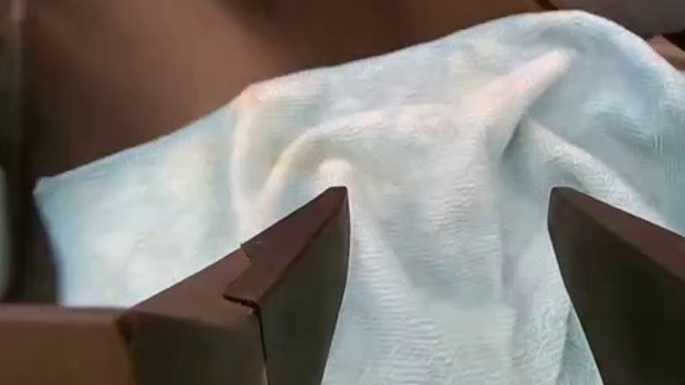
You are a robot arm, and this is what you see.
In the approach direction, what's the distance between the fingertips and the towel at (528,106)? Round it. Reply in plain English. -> Along the tool axis, the towel at (528,106) sits beyond the tool tip by 9 centimeters.
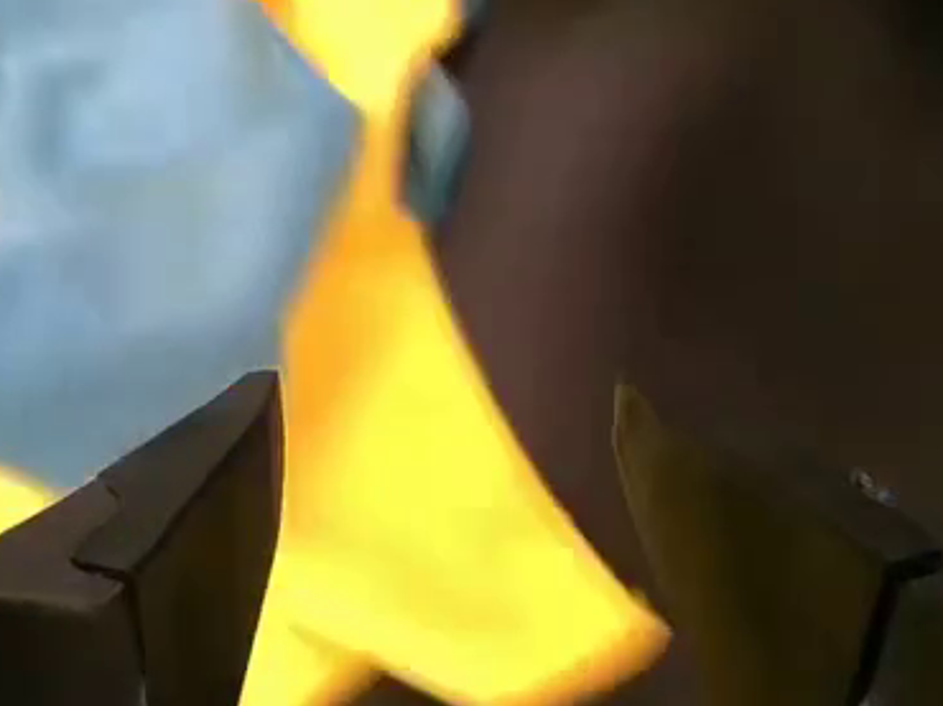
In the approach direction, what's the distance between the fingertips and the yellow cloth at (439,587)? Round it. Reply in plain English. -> Along the tool axis, the yellow cloth at (439,587) sits beyond the tool tip by 8 centimeters.
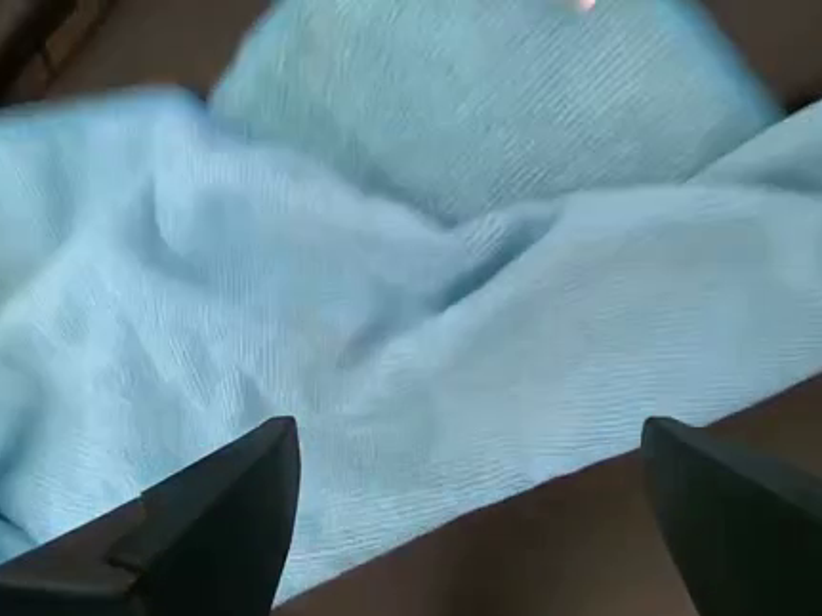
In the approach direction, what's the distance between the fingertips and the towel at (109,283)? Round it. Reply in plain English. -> Along the tool axis, the towel at (109,283) sits beyond the tool tip by 9 centimeters.
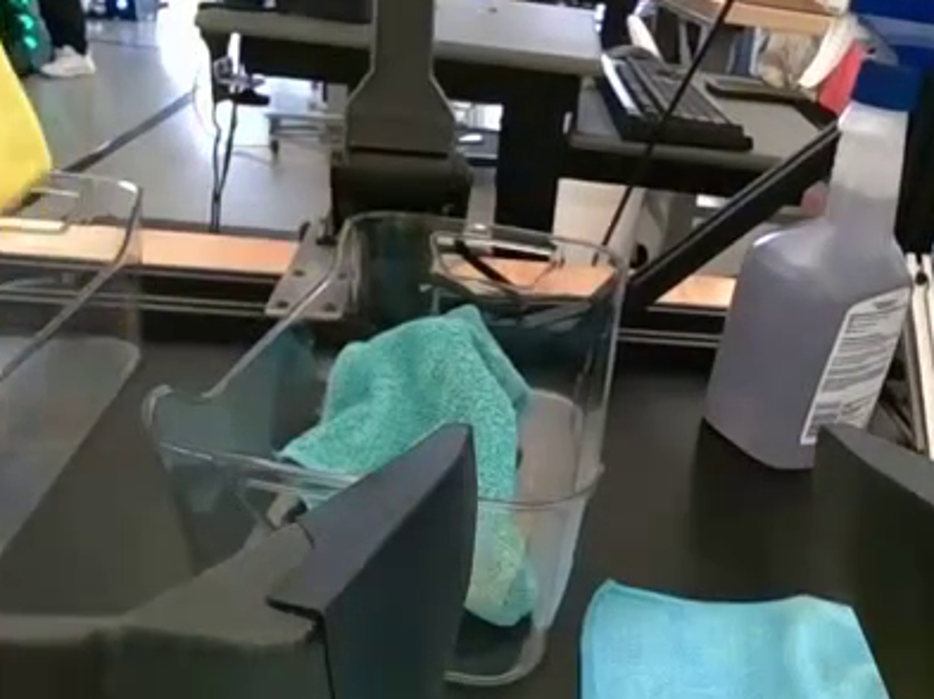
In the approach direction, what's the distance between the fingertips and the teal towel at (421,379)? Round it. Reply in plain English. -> Along the tool axis, the teal towel at (421,379) sits beyond the tool tip by 25 centimeters.
